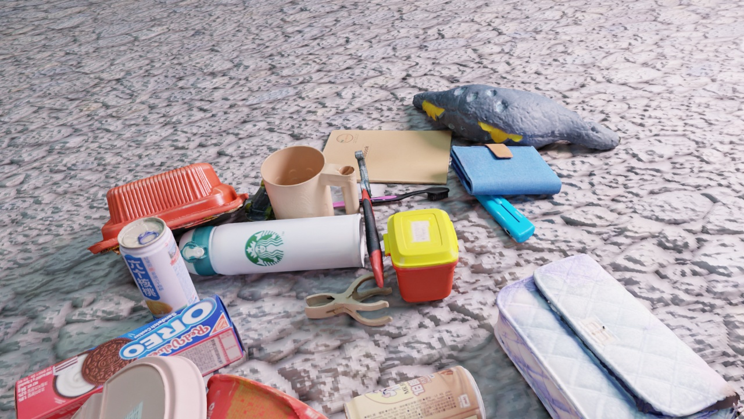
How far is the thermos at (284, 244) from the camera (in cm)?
66.0
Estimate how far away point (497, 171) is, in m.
0.735
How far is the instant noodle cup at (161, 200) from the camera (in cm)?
69.3
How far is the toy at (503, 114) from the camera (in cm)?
85.0
